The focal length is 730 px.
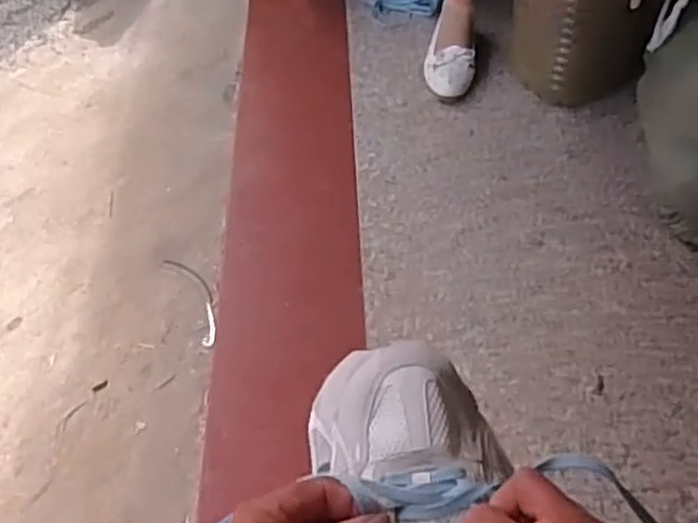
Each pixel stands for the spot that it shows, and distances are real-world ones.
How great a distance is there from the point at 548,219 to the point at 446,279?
197 millimetres

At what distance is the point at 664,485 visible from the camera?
2.868ft

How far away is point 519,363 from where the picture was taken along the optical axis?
0.980 m

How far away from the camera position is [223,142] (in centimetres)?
127.5

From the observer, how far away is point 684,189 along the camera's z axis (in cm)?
101.9

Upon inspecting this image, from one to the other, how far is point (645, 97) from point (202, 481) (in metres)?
0.863

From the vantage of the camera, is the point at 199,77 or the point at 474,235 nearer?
the point at 474,235

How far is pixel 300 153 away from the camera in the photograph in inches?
48.89

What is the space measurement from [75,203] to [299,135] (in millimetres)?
411

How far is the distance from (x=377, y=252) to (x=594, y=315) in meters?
0.319

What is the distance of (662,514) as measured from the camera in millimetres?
855

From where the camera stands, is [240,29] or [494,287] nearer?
[494,287]

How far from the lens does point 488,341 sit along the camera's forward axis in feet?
3.287

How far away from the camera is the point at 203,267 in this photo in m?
1.130

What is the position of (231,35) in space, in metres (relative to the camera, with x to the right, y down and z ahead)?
(-0.239, -0.460, 1.461)

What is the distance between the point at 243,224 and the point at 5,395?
1.391 feet

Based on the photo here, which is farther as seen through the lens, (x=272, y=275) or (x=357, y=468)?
(x=272, y=275)

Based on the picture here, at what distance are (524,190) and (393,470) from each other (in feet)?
2.598

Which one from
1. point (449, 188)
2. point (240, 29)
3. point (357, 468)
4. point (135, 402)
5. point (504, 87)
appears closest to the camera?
point (357, 468)

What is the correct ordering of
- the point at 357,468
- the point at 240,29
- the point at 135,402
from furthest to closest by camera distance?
the point at 240,29 > the point at 135,402 > the point at 357,468

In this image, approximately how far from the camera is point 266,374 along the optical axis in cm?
100.6

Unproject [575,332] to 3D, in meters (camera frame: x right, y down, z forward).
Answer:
(0.305, 0.093, 1.001)

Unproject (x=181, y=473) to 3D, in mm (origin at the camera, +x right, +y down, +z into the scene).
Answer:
(-209, 264, 943)
